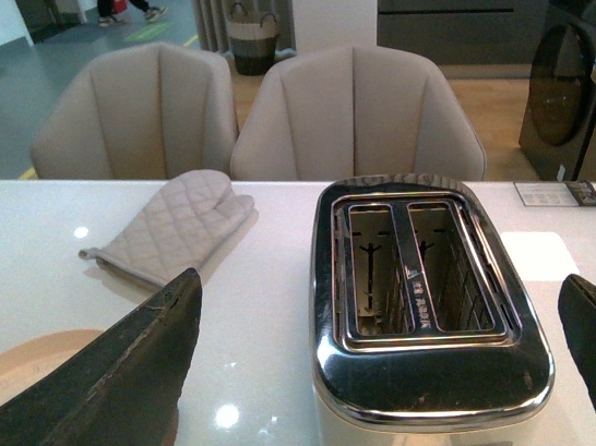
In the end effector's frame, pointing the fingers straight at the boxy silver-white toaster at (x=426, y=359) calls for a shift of 0.041 m right and 0.151 m down.
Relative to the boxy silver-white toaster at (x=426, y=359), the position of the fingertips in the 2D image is higher.
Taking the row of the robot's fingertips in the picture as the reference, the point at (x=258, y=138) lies above it.
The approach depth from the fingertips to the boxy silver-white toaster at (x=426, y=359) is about 0.100 m.
